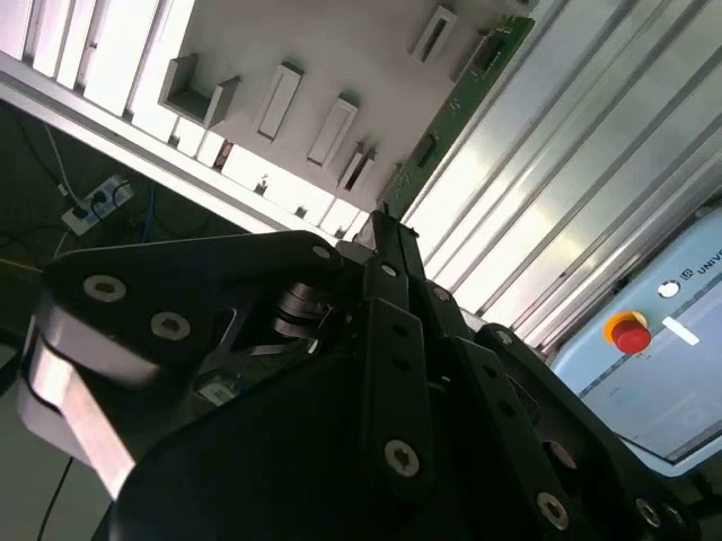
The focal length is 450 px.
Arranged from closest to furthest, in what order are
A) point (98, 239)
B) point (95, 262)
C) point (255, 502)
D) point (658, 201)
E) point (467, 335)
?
point (255, 502)
point (95, 262)
point (467, 335)
point (658, 201)
point (98, 239)

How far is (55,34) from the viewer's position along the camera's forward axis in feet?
1.086

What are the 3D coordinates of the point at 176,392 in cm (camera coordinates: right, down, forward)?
(-3.0, 2.1, 7.3)

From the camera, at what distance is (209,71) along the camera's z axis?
1.094 feet

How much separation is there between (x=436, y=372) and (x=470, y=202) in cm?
29.9

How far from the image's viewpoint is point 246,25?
316mm

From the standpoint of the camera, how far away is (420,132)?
1.145 feet

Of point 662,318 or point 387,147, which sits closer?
point 387,147

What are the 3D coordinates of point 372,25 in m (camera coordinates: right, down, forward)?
(0.010, -0.171, 0.313)

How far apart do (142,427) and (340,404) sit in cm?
3.2

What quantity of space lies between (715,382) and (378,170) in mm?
390

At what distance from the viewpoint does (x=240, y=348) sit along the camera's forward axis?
105 millimetres

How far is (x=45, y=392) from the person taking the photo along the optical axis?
0.256 ft

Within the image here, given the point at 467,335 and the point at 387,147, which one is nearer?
the point at 467,335

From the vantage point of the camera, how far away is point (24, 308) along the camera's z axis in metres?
1.511

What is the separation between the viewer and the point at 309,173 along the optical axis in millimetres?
369

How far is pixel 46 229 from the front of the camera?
1.342m

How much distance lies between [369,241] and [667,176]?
333 millimetres

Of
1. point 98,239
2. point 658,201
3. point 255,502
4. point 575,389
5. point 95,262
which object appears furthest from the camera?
point 98,239

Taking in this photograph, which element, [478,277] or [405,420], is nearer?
[405,420]

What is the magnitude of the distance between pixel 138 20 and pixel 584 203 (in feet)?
1.252

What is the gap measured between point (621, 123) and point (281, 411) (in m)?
0.375

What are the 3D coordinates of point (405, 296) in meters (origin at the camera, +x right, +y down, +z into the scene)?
(0.012, 0.008, 0.121)
